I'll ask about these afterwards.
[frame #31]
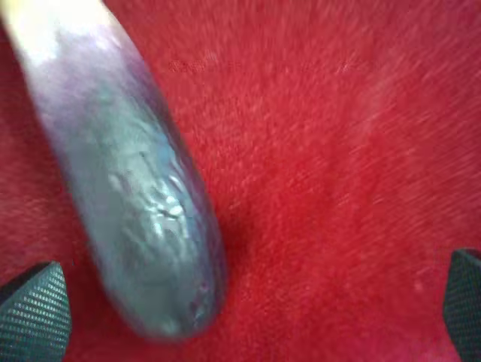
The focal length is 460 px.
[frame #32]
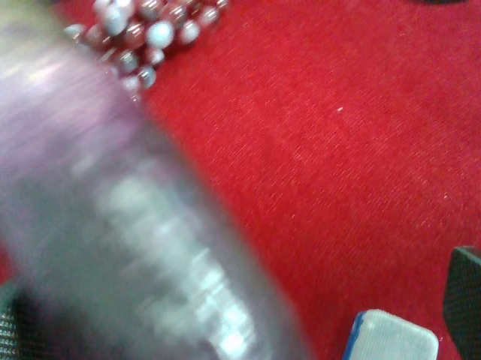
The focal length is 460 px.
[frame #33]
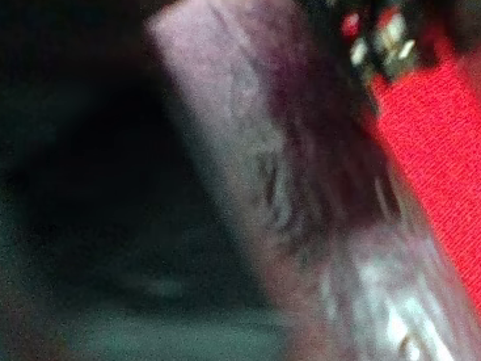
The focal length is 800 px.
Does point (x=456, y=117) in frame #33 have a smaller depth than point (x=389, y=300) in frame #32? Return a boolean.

False

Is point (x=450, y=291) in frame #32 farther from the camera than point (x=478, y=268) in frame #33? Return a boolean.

False

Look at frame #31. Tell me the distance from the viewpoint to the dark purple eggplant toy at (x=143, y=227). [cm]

13.6 cm

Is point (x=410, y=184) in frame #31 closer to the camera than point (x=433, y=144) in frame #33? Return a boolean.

True

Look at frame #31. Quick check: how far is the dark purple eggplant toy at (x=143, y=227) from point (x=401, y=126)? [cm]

11.2 cm

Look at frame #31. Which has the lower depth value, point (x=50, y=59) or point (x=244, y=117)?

Point (x=50, y=59)

